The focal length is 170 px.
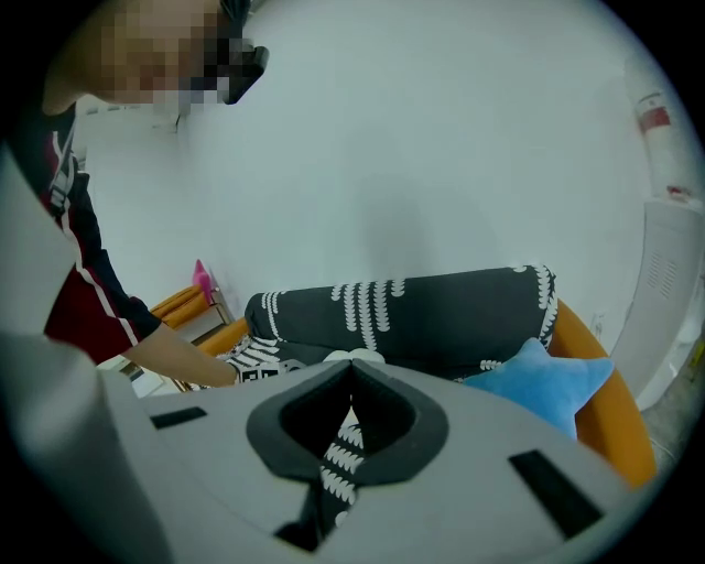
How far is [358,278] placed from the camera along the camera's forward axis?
0.66m

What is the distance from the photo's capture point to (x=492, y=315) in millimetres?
394

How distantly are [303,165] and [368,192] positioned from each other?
298 millimetres

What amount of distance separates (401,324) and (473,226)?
38.2cm

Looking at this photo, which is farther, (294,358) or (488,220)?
(294,358)

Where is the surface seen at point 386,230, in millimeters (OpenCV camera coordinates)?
(111, -163, 538)

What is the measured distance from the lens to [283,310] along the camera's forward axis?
2.832ft

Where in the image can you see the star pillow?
(551, 387)

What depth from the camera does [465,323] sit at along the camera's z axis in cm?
43.6

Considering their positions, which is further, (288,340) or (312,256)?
(288,340)

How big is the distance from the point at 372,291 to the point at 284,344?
0.63 m

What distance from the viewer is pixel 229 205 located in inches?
34.66

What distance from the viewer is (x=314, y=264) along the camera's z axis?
735 millimetres

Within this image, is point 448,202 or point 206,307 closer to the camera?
point 448,202

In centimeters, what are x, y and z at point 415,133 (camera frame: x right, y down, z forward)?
(18.2, -42.2, 37.2)

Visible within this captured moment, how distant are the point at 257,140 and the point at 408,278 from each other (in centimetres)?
94.4

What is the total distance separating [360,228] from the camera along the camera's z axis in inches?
22.60

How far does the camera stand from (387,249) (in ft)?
1.84
